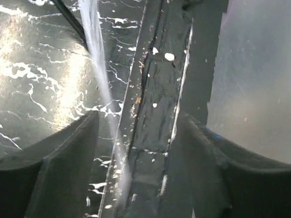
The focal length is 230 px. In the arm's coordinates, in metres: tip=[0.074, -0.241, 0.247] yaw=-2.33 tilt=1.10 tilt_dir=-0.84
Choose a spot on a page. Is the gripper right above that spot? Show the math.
Page: pixel (95, 46)
Going straight down, the gripper lands at: (116, 130)
Error right in the picture ≈ -0.040 m
Error up in the picture ≈ 0.140 m
Picture right, in the arm's axes = (cos(yaw), sin(yaw)) = (cos(-2.33), sin(-2.33)) = (-0.688, -0.725)
Picture up, in the arm's axes = (-sin(yaw), cos(yaw)) = (0.725, -0.688)
Move = error right × picture right + error up × picture up = -0.040 × (-0.688, -0.725) + 0.140 × (0.725, -0.688) = (0.129, -0.067) m
Goal = tip + move = (0.074, -0.241) + (0.129, -0.067) = (0.203, -0.308) m
Length of the move = √(0.129² + (-0.067)²) = 0.145 m
Lined up (within 0.02 m)? 0.145 ≥ 0.02, so no
